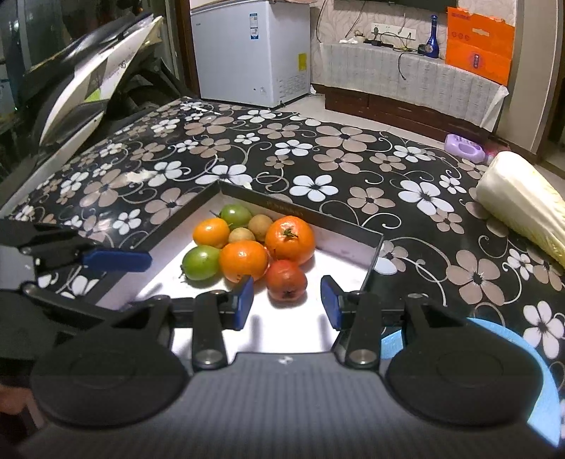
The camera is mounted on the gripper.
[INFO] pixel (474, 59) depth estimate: 97.7 centimeters
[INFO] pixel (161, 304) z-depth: 8.1 centimeters
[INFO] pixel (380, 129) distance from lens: 151.3 centimeters
